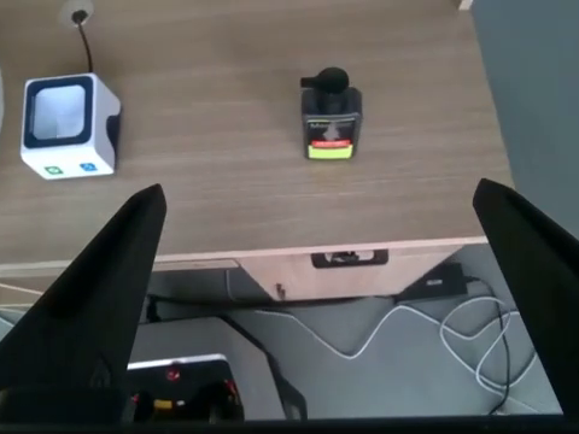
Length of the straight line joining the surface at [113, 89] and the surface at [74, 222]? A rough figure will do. roughly 20 centimeters
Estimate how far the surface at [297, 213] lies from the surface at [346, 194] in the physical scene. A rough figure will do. My estimate is 7 centimeters.
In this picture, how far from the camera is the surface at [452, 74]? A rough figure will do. The surface at [452, 74] sits about 54 centimeters away.
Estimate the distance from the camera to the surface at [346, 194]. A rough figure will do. Somewhere near 48 centimeters.
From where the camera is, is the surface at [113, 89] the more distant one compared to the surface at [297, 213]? Yes
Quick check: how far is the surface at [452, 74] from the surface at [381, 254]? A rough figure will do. Looks like 27 centimeters.
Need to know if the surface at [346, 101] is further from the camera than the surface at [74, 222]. No
